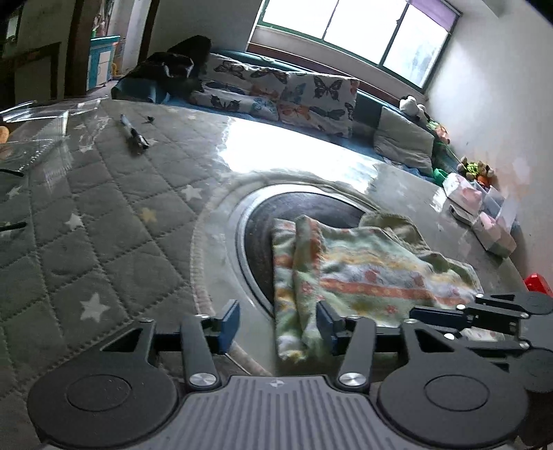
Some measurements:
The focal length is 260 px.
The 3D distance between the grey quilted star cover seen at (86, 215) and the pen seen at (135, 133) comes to 17 cm.
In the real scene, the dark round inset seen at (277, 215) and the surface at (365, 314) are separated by 15 cm, point to point.
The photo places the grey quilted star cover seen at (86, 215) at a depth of 20 cm.
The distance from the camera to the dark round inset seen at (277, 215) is 29 cm.
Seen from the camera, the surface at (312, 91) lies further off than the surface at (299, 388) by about 155 cm.
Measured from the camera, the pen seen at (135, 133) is 31 cm away.
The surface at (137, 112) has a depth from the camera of 39 cm.
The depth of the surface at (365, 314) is 21 cm.
